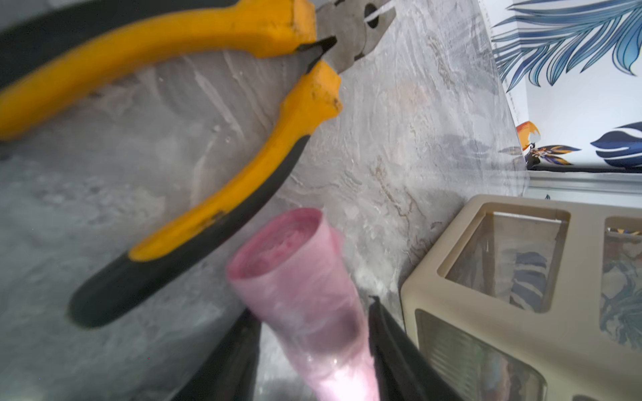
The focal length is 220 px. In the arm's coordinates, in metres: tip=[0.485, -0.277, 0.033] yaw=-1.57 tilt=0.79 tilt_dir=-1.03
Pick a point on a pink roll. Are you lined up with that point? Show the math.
Pink roll: pixel (326, 344)
Going straight down, the gripper lands at: (316, 316)
Error right in the picture ≈ -0.004 m
Error up in the picture ≈ -0.003 m
Picture right, in the arm's axes = (cos(yaw), sin(yaw)) = (cos(-1.57), sin(-1.57)) = (0.001, -1.000)
Picture up, in the arm's axes = (-sin(yaw), cos(yaw)) = (1.000, 0.001)
Move = error right × picture right + error up × picture up = -0.004 × (0.001, -1.000) + (-0.003) × (1.000, 0.001) = (-0.003, 0.004) m
New position = tip + move = (0.485, -0.277) + (-0.003, 0.004) = (0.482, -0.273) m
Length of the move = √((-0.003)² + 0.004²) = 0.005 m
Lined up (within 0.02 m)? 0.005 < 0.02, so yes
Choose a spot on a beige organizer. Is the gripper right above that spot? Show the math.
Beige organizer: pixel (567, 284)
Going straight down, the gripper lands at: (316, 316)
Error right in the picture ≈ 0.130 m
Error up in the picture ≈ -0.004 m
Picture right, in the arm's axes = (cos(yaw), sin(yaw)) = (cos(-1.57), sin(-1.57)) = (0.001, -1.000)
Picture up, in the arm's axes = (-sin(yaw), cos(yaw)) = (1.000, 0.001)
Move = error right × picture right + error up × picture up = 0.130 × (0.001, -1.000) + (-0.004) × (1.000, 0.001) = (-0.004, -0.130) m
New position = tip + move = (0.485, -0.277) + (-0.004, -0.130) = (0.481, -0.407) m
Length of the move = √((-0.004)² + (-0.130)²) = 0.130 m
Lined up (within 0.02 m)? 0.130 ≥ 0.02, so no
